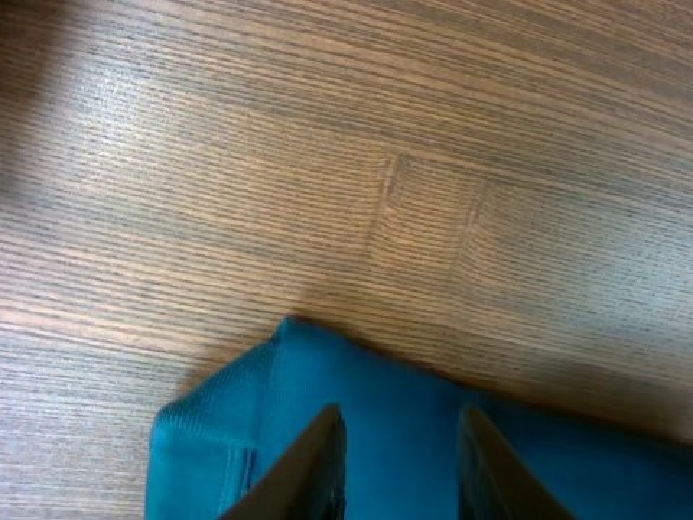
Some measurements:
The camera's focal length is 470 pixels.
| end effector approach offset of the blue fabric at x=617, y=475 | 6 cm |
